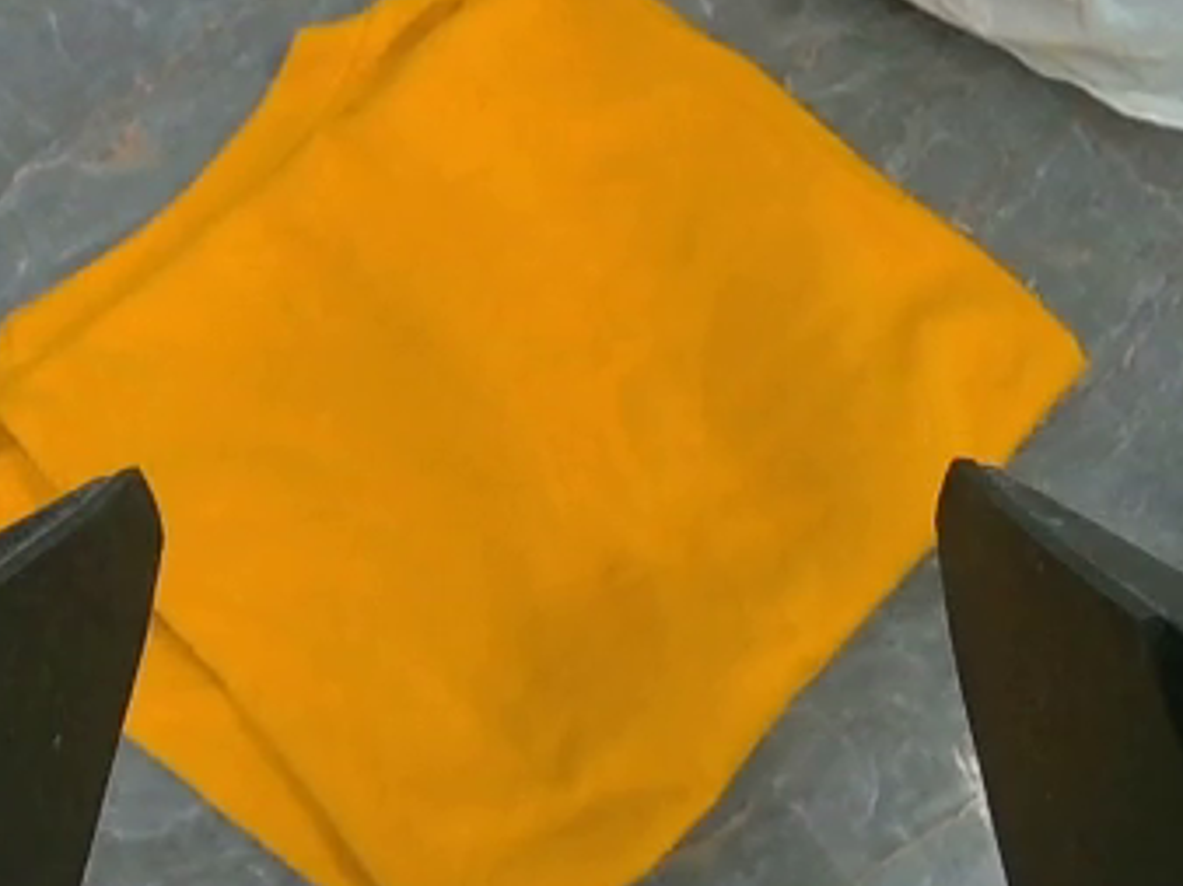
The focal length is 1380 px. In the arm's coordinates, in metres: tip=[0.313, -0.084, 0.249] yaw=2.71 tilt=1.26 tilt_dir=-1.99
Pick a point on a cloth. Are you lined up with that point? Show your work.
Cloth: pixel (544, 390)
Spot straight below the gripper: (586, 720)
Gap right in the image ≈ -0.011 m
Gap up in the image ≈ 0.089 m
Image right, in the arm's axes = (cos(yaw), sin(yaw)) = (cos(2.71), sin(2.71)) = (-0.908, 0.418)
Image up, in the arm's axes = (-sin(yaw), cos(yaw)) = (-0.418, -0.908)
Move = gap right · image right + gap up · image up = -0.011 · (-0.908, 0.418) + 0.089 · (-0.418, -0.908) = (-0.027, -0.085) m
Target = tip + move = (0.313, -0.084) + (-0.027, -0.085) = (0.286, -0.169) m
Length of the move = √((-0.027)² + (-0.085)²) = 0.089 m
Lined up (within 0.02 m)? 0.089 ≥ 0.02, so no
